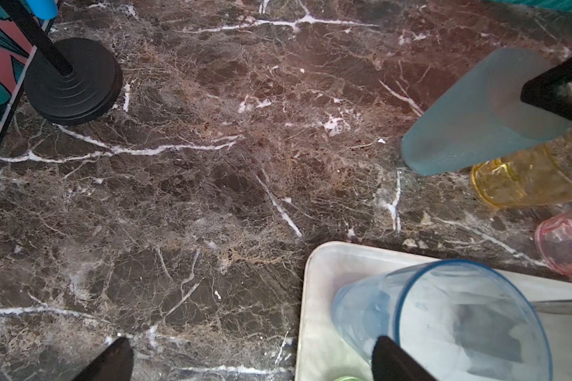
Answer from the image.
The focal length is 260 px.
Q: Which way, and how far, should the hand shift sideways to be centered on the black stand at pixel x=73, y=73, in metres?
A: Just about 0.21 metres to the left.
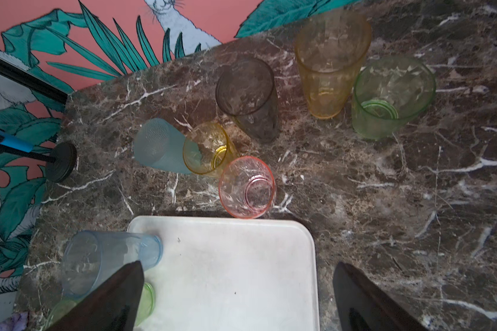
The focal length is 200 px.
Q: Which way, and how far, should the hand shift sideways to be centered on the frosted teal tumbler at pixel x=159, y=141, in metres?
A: Just about 0.13 metres to the left.
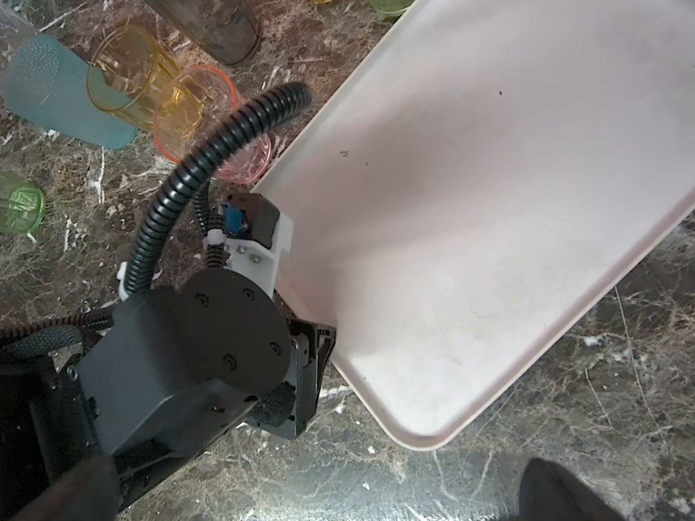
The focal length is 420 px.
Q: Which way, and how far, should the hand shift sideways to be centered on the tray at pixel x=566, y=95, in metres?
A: Just about 0.20 metres to the right.
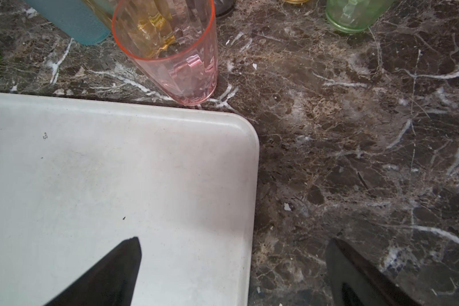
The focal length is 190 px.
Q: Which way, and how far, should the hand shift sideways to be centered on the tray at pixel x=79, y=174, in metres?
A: Just about 0.17 metres to the left.
